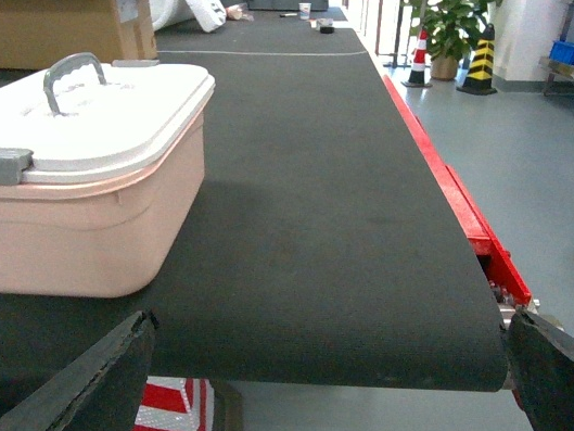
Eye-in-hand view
Input: Estimate depth: the spot at pixel (105, 75). Use centimeters.
Output: 54.6 cm
Input: What's the depth of the spot at pixel (105, 207) in this frame? Use centimeters.
Output: 35.4 cm
Input: Tell me which of the red rail @ (455, 194) and the box @ (75, 237) is more distant from the lens.
Output: The red rail
Input: Give me the difference in range between the spot at pixel (5, 407) and the spot at pixel (221, 217), the first being farther. Use centimeters.
Output: 56.3 cm
Input: depth of the spot at pixel (415, 387)
Use centimeters.
Output: 42.2 cm
